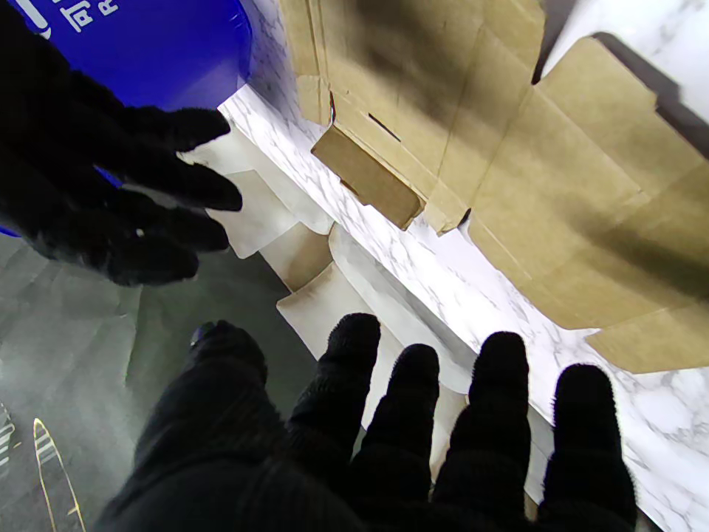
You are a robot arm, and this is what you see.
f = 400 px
[request] What is the depth value of the spot at (703, 244)? Say it as you would aloud.
[reply] Five inches
[request] Need depth of the spot at (563, 101) from the camera. Say it as you would aloud.
[reply] Six inches
[request] How far into the scene is the spot at (488, 205), counting from the camera? Say it as you would aloud.
[reply] Nine inches
[request] Compute the depth of the spot at (391, 70) in camera coordinates. Say it as you would aloud.
[reply] Nine inches
